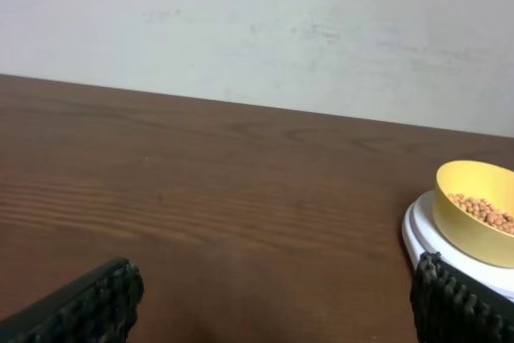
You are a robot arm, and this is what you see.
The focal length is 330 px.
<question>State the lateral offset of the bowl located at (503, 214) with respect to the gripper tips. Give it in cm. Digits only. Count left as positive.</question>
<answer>-23.4</answer>
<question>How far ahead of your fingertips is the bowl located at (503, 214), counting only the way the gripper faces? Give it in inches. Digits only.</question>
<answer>8.3</answer>
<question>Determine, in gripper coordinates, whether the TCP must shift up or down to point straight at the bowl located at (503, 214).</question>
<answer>down</answer>
